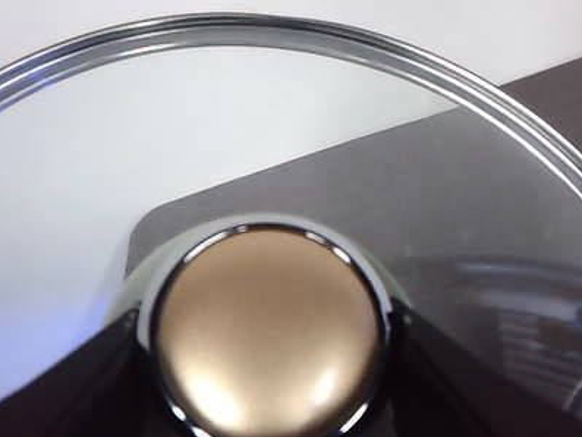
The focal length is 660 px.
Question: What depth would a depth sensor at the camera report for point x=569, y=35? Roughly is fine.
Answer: I'd say 783mm.

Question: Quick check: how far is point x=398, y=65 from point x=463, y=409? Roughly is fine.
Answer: Close to 129mm.

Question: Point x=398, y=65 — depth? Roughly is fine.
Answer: Depth: 198mm.

